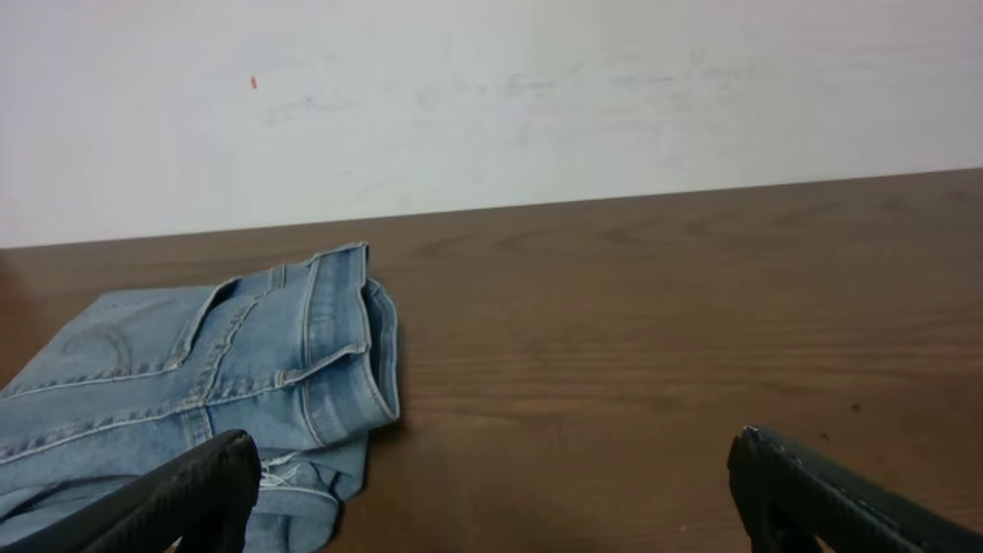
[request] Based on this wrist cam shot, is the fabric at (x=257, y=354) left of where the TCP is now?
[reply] yes
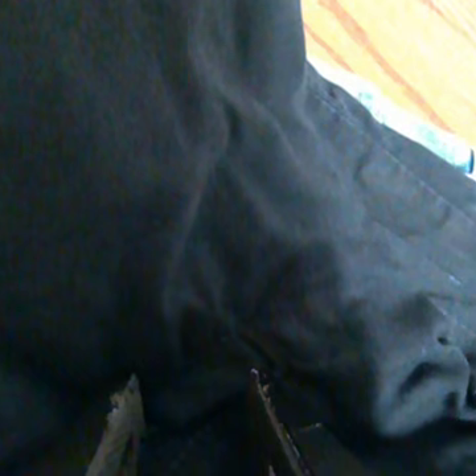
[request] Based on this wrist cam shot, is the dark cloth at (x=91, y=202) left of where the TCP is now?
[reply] yes
